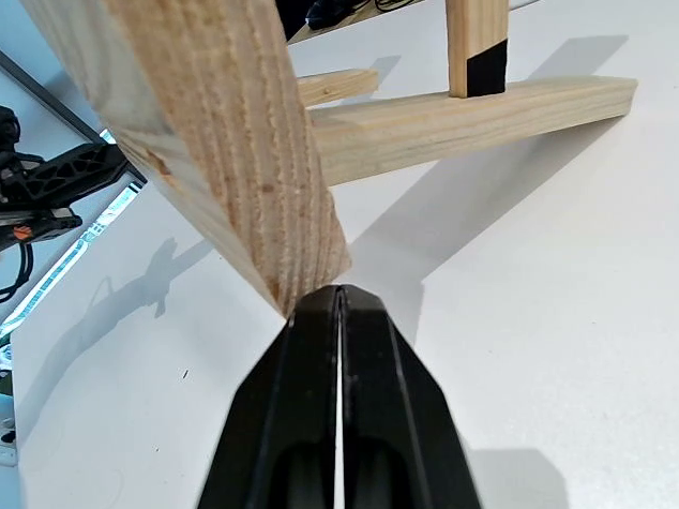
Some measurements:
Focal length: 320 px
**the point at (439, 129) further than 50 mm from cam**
yep

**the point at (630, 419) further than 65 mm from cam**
yep

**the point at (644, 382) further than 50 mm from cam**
yep

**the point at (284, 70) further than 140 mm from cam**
nope

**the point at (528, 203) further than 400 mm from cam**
nope

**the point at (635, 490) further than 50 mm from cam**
yep

